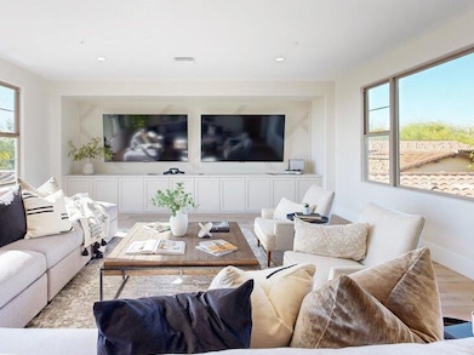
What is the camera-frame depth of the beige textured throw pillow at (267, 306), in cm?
98.7
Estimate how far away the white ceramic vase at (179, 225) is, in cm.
276.8
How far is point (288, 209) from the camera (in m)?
3.459
